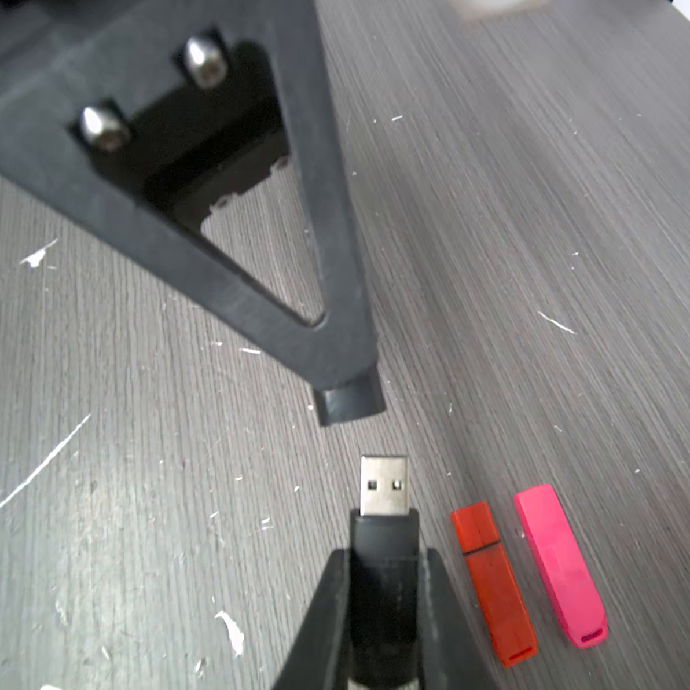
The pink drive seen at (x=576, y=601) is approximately 2.0 centimetres in width.
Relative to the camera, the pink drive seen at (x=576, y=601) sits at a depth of 15.9 centimetres.
